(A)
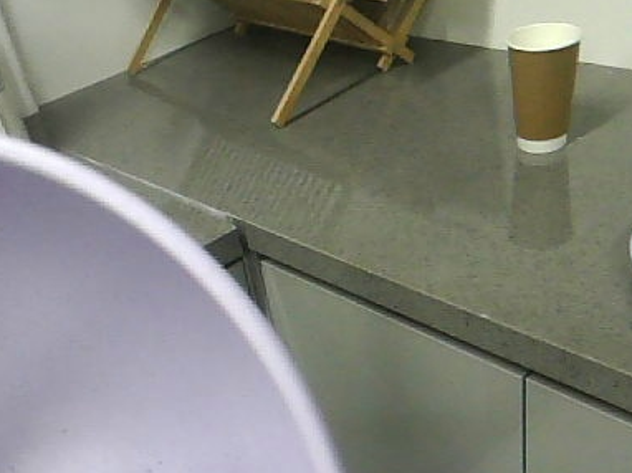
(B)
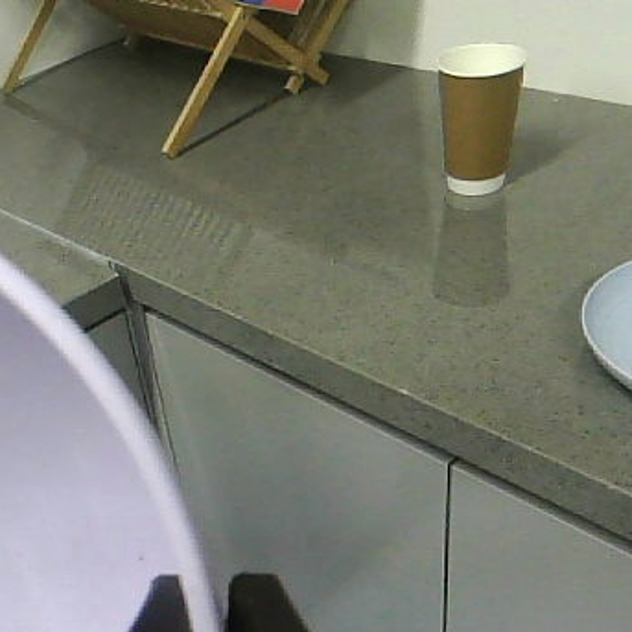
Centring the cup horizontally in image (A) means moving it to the left.
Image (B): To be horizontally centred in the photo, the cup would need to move left.
